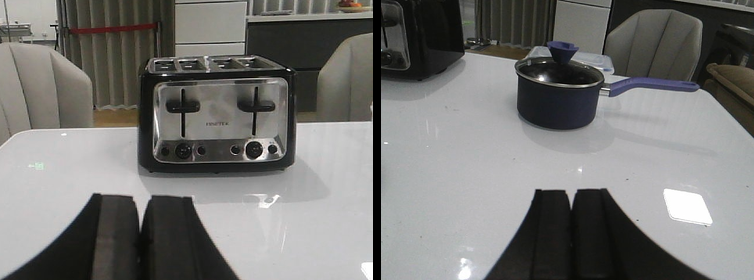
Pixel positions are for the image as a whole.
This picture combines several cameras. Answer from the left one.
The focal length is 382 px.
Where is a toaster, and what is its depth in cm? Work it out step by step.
Pixel: (216, 113)
Edge pixels: (138, 113), (295, 113)
Size in pixels = 295 − 138 = 157 px
True size ≈ 24.9 cm
Depth = focal length × true size ÷ size in pixels = 382 × 24.9 ÷ 157 = 60.6 cm
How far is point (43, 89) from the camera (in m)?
1.612
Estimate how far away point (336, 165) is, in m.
0.667
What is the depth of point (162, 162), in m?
0.632
